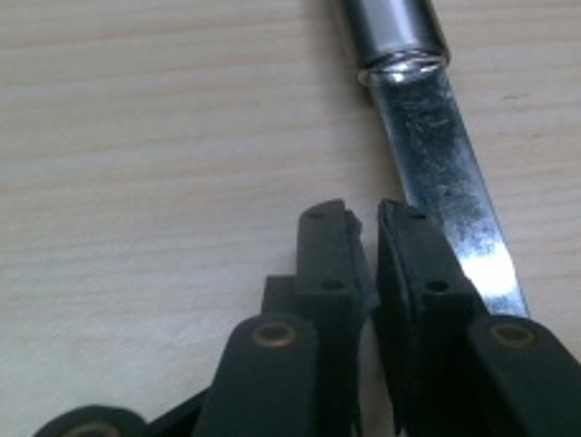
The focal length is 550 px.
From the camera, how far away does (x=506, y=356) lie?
6.5 centimetres

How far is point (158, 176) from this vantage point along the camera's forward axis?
12.3 cm

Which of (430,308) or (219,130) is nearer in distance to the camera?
(430,308)

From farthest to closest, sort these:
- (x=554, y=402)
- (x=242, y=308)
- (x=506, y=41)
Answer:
(x=506, y=41) > (x=242, y=308) > (x=554, y=402)

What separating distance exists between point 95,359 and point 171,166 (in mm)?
43

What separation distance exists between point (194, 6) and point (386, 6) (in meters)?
0.054

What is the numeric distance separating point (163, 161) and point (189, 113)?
0.043ft

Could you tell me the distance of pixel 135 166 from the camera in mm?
123

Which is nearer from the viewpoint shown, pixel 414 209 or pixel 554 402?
pixel 554 402

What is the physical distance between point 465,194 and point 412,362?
1.36 inches

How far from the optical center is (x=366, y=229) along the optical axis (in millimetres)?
100

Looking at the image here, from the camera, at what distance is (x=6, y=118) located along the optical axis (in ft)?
0.416

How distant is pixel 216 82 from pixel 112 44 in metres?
0.027

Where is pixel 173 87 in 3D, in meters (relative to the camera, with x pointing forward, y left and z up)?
(0.130, 0.027, 0.031)

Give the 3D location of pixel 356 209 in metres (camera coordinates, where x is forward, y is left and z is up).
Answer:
(0.103, -0.012, 0.002)

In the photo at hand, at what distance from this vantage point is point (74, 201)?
12.1 centimetres

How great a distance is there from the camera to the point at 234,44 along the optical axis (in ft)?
0.440

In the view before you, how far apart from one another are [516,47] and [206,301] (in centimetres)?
9.8

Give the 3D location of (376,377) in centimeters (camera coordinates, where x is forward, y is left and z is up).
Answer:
(9.2, -1.4, -2.6)

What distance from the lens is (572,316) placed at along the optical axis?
0.114 metres

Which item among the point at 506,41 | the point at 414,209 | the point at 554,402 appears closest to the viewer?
the point at 554,402

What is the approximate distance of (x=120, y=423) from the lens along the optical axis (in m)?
0.061

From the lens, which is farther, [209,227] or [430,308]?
[209,227]
